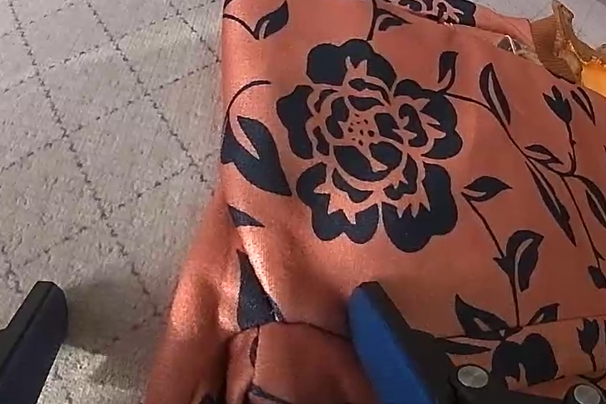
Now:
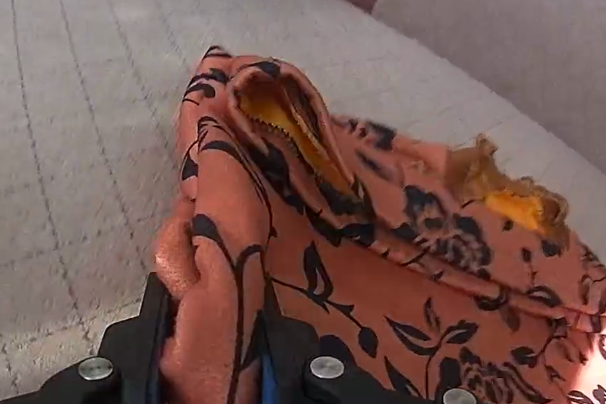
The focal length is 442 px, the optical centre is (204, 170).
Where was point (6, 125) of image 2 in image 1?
[10, 82]
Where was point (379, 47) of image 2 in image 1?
out of view
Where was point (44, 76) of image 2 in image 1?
[46, 18]
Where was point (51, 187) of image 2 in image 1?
[81, 140]
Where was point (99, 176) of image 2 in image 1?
[140, 112]
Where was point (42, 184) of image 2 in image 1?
[68, 139]
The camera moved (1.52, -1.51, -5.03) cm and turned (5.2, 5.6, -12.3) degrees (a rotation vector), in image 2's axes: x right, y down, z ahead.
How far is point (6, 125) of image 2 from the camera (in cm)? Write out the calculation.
Match in image 1: (10, 82)
Lens distortion: too large to triangulate
Depth by eye ≈ 20.2 cm
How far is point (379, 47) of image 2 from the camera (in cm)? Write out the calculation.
Match in image 1: out of view, so can't triangulate
Depth by eye ≈ 36.7 cm
